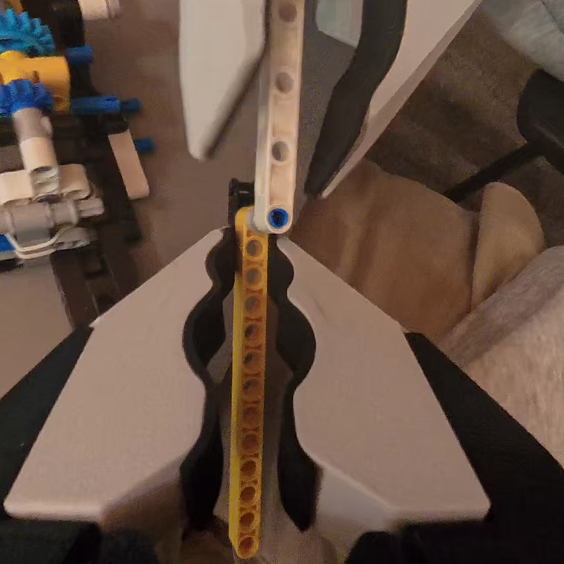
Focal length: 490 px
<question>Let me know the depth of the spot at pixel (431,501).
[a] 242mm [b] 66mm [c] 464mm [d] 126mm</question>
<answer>[b]</answer>
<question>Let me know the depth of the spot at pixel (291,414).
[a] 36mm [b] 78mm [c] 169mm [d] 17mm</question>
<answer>[b]</answer>
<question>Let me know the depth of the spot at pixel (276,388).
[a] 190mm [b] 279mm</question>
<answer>[a]</answer>
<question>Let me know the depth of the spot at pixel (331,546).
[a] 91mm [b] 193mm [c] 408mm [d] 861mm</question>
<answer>[b]</answer>
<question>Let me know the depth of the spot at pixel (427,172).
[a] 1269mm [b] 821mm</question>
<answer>[a]</answer>
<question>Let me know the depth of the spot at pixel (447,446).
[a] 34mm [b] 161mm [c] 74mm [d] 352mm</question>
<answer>[c]</answer>
